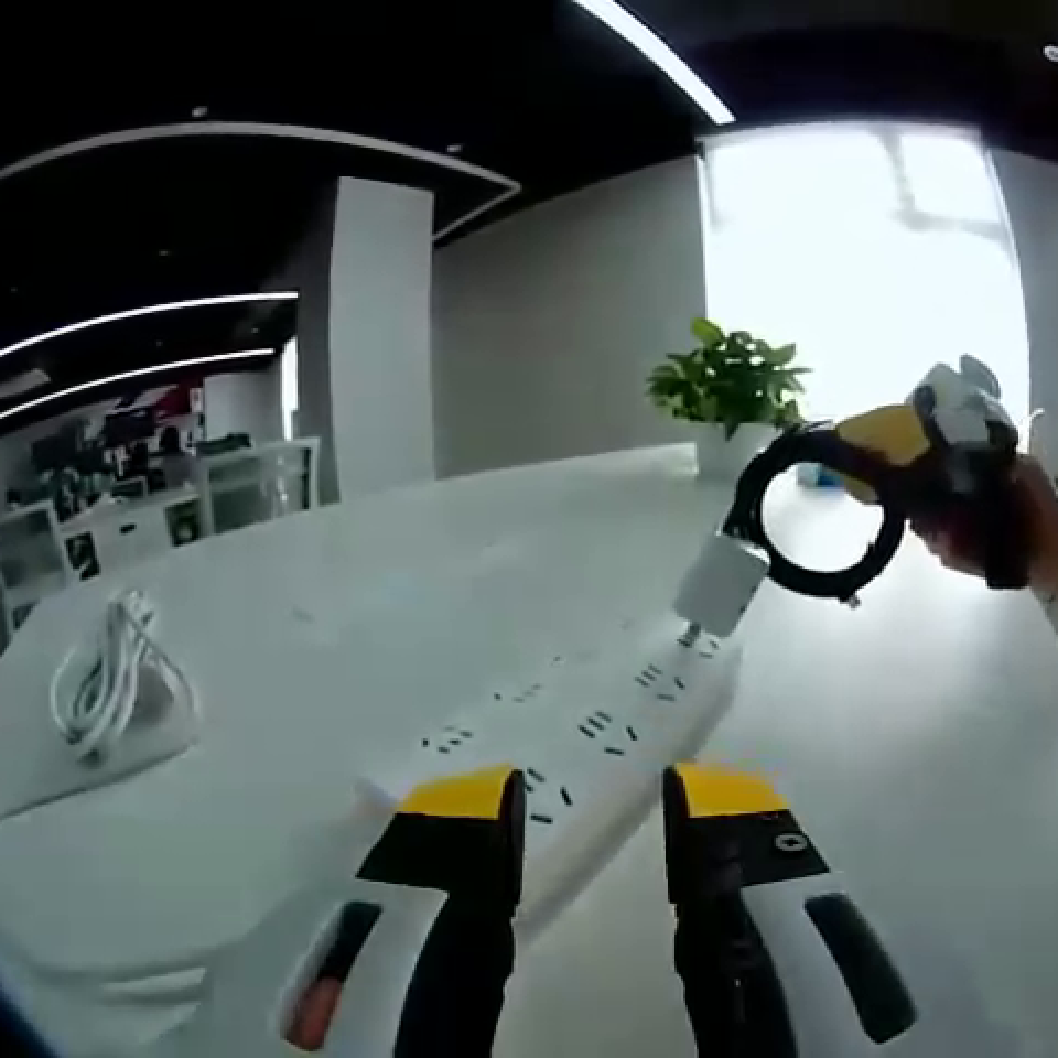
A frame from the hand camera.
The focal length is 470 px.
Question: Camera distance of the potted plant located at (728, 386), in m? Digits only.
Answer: 0.895

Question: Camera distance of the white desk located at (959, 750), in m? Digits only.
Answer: 0.171

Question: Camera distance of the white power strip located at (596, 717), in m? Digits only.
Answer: 0.192

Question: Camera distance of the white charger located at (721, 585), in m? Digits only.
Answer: 0.223

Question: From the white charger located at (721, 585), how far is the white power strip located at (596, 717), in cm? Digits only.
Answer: 8.9

